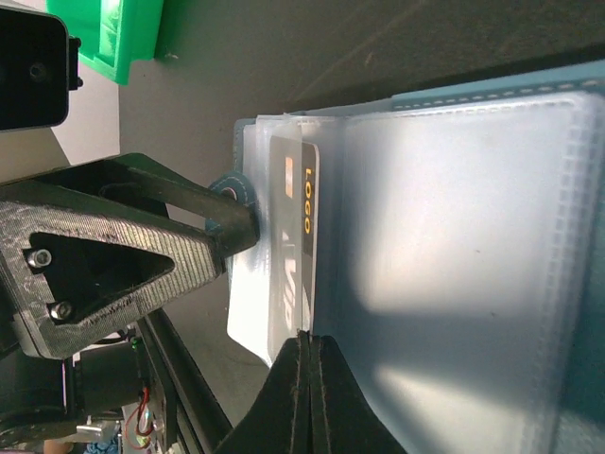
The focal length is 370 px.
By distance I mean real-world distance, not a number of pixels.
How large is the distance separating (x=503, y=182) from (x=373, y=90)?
4.8cm

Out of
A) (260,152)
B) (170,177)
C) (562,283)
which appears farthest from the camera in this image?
(170,177)

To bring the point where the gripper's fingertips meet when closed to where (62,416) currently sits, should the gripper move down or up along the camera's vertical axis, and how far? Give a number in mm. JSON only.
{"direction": "down", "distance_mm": 130}

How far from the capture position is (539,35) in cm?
6.5

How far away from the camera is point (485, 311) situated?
0.238 feet

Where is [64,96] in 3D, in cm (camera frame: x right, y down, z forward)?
(-10.0, -5.6, 15.7)

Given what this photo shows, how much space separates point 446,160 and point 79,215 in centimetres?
11.2

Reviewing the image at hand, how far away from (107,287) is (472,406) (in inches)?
5.29

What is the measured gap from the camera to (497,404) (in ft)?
0.237

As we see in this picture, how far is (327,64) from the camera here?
117mm

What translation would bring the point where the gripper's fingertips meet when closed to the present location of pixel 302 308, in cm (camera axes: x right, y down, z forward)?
(-0.1, -0.8, 1.9)

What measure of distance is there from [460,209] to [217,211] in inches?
3.90

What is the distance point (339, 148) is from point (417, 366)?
0.061m

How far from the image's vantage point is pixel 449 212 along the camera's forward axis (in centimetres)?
7.7

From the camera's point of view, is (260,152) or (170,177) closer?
(260,152)

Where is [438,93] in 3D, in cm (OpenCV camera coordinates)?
(3.1, -3.0, 8.1)

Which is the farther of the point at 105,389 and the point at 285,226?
the point at 105,389

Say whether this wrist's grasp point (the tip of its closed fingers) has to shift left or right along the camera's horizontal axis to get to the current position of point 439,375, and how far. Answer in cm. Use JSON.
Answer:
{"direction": "right", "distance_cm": 2.9}

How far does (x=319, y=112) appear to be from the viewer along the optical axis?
117mm

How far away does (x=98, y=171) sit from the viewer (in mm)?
163

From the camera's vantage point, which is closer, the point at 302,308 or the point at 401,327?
the point at 401,327

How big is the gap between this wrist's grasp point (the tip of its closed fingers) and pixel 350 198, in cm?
4.4

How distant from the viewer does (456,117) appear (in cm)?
7.5

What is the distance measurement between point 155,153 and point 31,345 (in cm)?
23.5

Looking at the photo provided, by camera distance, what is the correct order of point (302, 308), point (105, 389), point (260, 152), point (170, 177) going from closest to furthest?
1. point (302, 308)
2. point (260, 152)
3. point (170, 177)
4. point (105, 389)

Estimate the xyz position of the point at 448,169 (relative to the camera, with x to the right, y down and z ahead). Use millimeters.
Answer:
(31, -12, 76)

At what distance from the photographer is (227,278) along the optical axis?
0.658 feet
